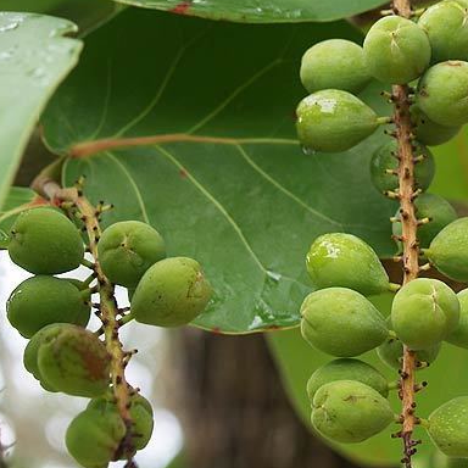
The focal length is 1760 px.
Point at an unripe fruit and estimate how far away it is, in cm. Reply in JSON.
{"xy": [341, 322], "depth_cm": 35.4}
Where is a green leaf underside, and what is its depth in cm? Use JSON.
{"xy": [213, 155], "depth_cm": 45.2}
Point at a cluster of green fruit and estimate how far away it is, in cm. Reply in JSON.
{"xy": [72, 316], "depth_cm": 36.2}
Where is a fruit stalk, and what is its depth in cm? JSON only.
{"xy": [405, 131], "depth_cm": 39.2}
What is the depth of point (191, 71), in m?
0.47
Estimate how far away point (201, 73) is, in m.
0.47
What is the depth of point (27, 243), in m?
0.37
